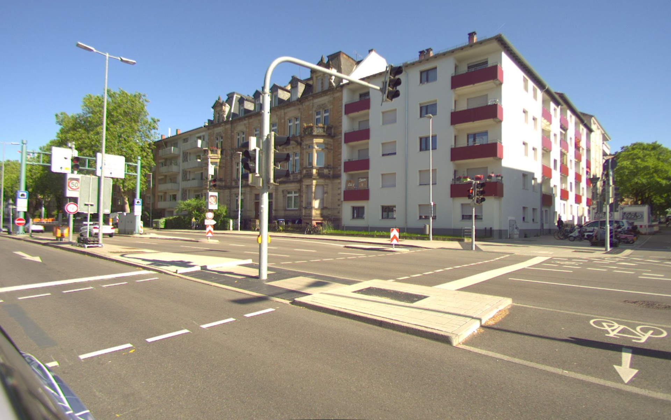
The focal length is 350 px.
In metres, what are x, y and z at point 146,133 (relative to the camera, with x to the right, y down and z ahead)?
(-28.67, -11.45, 54.41)

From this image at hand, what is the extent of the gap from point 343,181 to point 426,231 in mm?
11613

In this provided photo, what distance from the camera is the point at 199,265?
980 cm

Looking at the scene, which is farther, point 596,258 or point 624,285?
point 596,258

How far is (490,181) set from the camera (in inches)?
987

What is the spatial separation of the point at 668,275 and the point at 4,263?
65.6 feet

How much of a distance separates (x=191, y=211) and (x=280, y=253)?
3388 centimetres

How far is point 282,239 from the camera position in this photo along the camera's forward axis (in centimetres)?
2855

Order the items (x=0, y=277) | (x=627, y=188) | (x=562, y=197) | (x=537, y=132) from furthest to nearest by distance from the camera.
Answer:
(x=627, y=188)
(x=562, y=197)
(x=537, y=132)
(x=0, y=277)

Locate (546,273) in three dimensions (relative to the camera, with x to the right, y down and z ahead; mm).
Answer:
(5904, 1722, 9547)

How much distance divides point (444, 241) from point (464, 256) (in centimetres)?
877

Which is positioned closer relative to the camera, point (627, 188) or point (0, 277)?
point (0, 277)

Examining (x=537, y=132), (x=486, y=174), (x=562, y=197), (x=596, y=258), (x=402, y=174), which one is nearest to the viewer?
(x=596, y=258)

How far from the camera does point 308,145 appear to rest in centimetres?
3484

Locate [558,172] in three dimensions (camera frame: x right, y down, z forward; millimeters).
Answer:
(25121, -3850, 38405)

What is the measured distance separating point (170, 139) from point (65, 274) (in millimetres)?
52131

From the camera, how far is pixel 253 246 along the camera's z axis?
853 inches

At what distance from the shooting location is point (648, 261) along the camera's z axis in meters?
13.0

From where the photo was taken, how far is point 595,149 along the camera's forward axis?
56.5 metres

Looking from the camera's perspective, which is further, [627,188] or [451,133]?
[627,188]

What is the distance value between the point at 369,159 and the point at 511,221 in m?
12.7

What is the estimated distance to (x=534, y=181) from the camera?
3268 centimetres

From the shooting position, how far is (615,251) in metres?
16.9
